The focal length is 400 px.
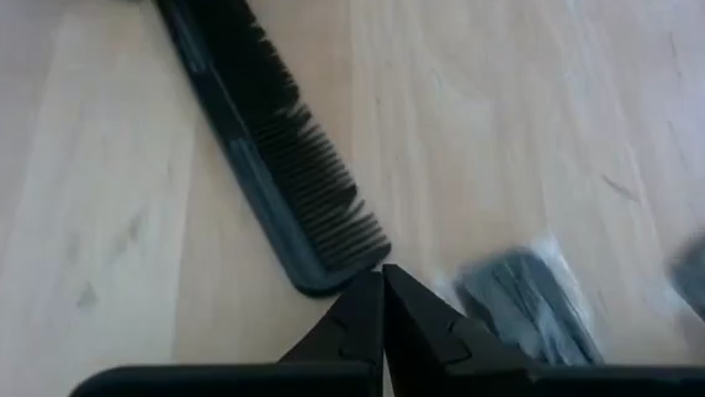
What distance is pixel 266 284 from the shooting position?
0.321 ft

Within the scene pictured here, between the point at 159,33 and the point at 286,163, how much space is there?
0.06m

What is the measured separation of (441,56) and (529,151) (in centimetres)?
3.8

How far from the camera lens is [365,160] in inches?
4.33

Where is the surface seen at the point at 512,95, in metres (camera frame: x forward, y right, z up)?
(0.120, 0.047, 0.030)

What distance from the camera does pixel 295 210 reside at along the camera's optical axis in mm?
103

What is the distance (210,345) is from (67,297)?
0.118 feet

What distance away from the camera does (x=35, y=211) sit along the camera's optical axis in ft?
0.32

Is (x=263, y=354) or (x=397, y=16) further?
(x=397, y=16)

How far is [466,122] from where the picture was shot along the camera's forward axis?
0.12 metres

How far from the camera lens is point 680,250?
11.1 cm

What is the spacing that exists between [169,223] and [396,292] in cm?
5.9

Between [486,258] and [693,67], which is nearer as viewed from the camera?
[486,258]

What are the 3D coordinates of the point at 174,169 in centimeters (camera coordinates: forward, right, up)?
(10.4, -4.7, 0.8)

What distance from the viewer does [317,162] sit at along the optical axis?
10.8 centimetres

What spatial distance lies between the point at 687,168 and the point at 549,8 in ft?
0.21

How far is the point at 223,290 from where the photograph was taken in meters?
0.10

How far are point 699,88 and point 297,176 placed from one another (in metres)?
0.13

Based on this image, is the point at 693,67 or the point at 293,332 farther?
the point at 693,67

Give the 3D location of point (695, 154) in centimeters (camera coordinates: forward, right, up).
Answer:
(12.0, 10.1, 1.3)

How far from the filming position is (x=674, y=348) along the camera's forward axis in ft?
0.34
